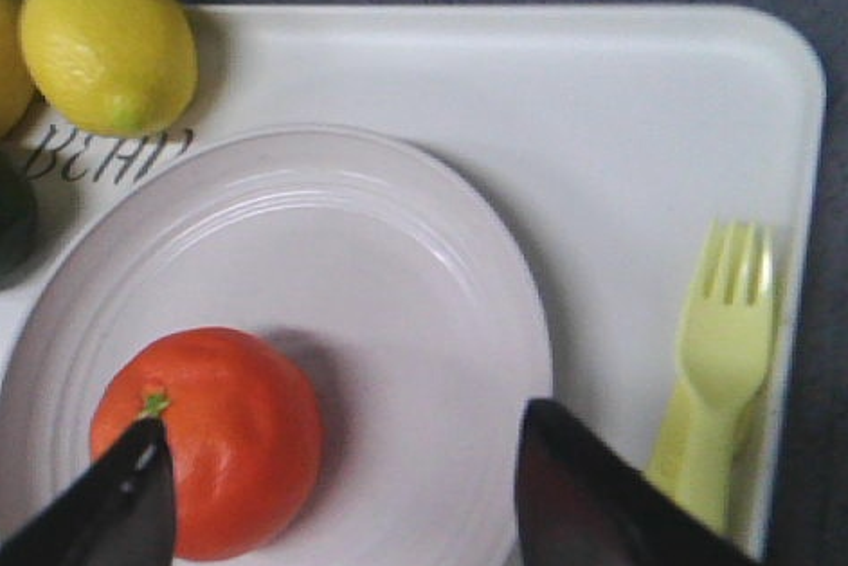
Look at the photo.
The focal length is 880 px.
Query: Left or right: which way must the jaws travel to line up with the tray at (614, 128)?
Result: right
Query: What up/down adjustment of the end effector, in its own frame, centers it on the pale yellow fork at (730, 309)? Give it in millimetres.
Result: 41mm down
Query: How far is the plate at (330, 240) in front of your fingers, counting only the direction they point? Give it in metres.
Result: 0.210m
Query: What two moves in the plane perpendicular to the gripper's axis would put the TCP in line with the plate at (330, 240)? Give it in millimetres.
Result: 7mm left, 47mm down
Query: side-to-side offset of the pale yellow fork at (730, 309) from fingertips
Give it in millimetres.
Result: 110mm right
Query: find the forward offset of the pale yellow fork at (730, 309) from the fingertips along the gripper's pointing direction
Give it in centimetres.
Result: 13.8cm
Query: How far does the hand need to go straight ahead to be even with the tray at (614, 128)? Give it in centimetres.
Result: 20.4cm
